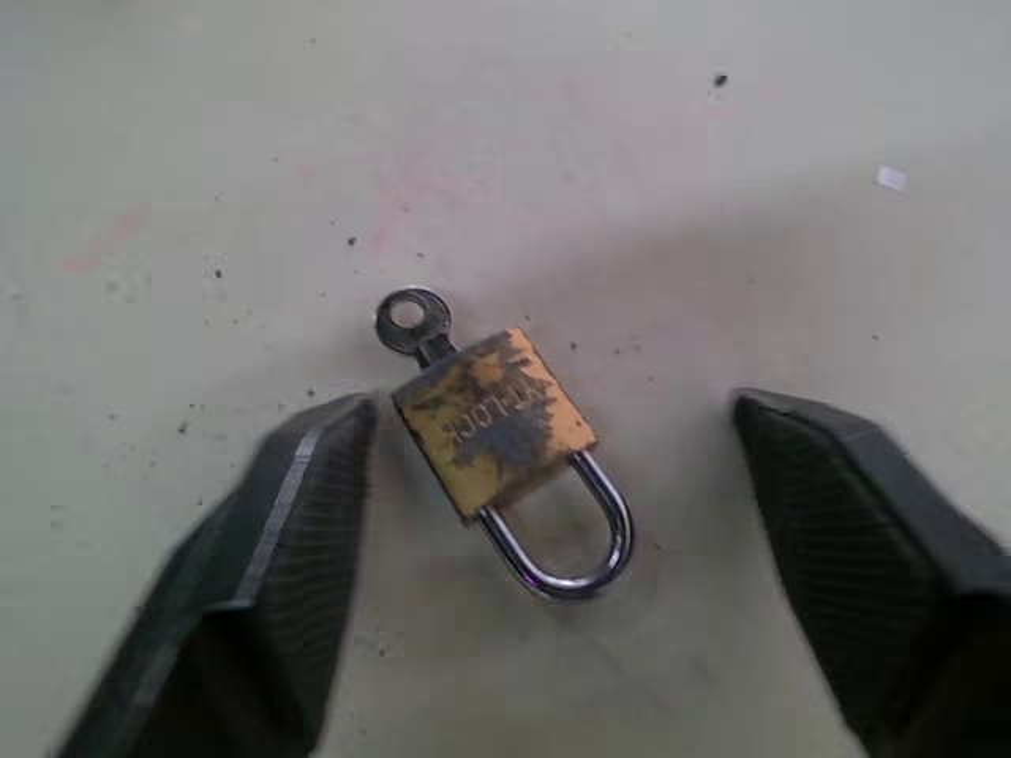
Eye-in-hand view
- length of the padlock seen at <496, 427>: 6.0 centimeters
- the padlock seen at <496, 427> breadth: 2.3 centimeters
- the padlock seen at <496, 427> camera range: 9.5 centimeters
